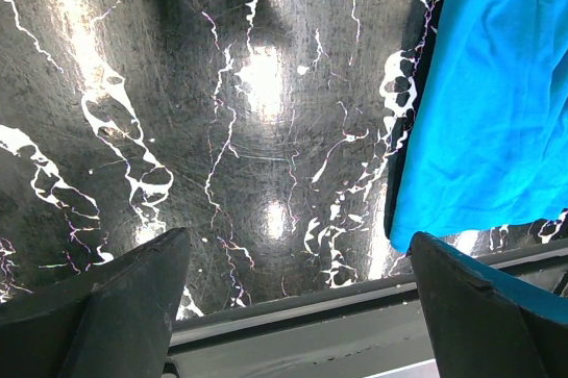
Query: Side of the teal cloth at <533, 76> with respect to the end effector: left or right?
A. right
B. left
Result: A.
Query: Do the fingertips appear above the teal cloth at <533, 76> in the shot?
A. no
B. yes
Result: A.
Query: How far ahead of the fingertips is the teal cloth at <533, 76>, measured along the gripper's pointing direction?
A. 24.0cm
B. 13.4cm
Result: B.
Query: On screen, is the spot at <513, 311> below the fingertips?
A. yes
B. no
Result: A.
